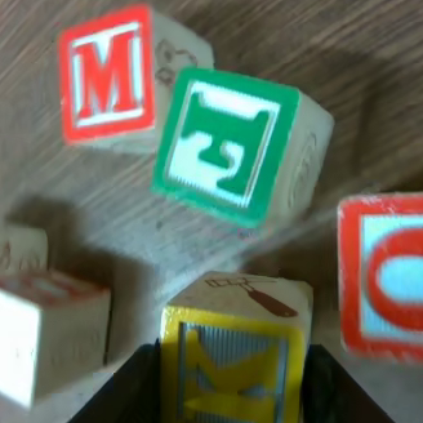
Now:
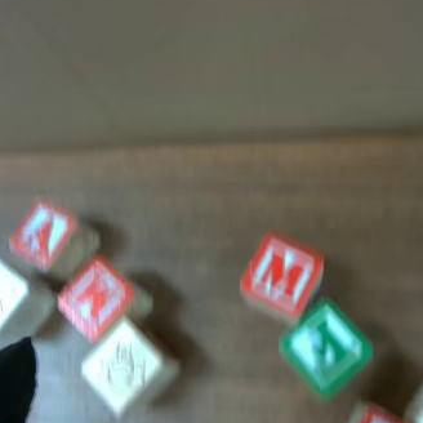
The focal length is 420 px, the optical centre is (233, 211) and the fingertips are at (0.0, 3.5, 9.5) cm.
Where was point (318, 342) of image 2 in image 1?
[204, 143]
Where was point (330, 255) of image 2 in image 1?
[200, 1]
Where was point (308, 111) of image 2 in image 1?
out of view
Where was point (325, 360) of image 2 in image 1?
[229, 161]
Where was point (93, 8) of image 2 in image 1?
out of view
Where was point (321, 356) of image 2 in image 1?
[220, 160]
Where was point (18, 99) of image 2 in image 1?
out of view
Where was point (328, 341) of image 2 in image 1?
[219, 130]
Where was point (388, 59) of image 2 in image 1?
out of view
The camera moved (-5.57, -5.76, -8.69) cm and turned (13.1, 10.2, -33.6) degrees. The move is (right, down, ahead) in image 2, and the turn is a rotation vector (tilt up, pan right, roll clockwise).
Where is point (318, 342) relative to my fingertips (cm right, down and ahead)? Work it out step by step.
Match in image 1: (204, 143)
Lens distortion: small
With the camera's turn undone = (204, 143) rotated by (-13.1, -10.2, 33.6) degrees = (148, 208)
Shift in x = 148 - 318 = -170 px
Pixels from centre = 148 - 233 = -85 px
Depth = (focal length * move right - pixels from centre * move ahead) / shift = (420 * (-5.57) - (-85) * (-8.69)) / (-170) = (-2339.4 - 738.65) / (-170) = -3078.05 / (-170) = 18.1 cm
Right of the camera = (x - centre x) * depth / focal length = (318 - 233) * 18.1 / 420 = 3.7 cm
Down from the camera = (y - centre y) * depth / focal length = (342 - 211) * 18.1 / 420 = 5.6 cm
Offset = (right, down, depth) - fingertips = (3.7, 5.6, 18.1) - (0.0, 3.5, 9.5) = (3.7, 2.1, 8.6) cm
Between the fingers? no
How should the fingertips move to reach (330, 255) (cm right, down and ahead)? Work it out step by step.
Match in image 1: (200, 1)
Lens distortion: small
With the camera's turn undone = (200, 1) rotated by (-13.1, -10.2, 33.6) degrees = (221, 100)
Shift in y = 100 - 255 = -155 px
Pixels from centre = 100 - 211 = -111 px
Depth = (focal length * move down - pixels from centre * move ahead) / shift = (420 * (-5.76) - (-111) * (-8.69)) / (-155) = (-2419.2 - 964.59) / (-155) = -3383.79 / (-155) = 21.8 cm
Right of the camera = (x - centre x) * depth / focal length = (330 - 233) * 21.8 / 420 = 5.0 cm
Down from the camera = (y - centre y) * depth / focal length = (255 - 211) * 21.8 / 420 = 2.3 cm
Offset = (right, down, depth) - fingertips = (5.0, 2.3, 21.8) - (0.0, 3.5, 9.5) = (5.0, -1.2, 12.3) cm
Between the fingers? no
